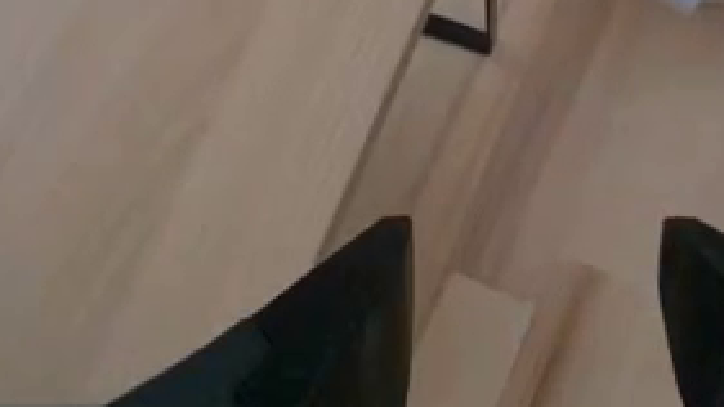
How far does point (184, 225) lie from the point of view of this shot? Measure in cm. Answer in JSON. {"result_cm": 25.9}
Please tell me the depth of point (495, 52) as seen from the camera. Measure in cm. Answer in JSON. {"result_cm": 40.2}
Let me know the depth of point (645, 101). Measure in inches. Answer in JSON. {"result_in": 15.1}
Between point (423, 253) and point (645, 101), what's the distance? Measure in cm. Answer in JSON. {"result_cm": 12.8}
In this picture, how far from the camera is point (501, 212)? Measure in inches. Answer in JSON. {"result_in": 15.3}
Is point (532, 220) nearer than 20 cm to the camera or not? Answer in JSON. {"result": false}
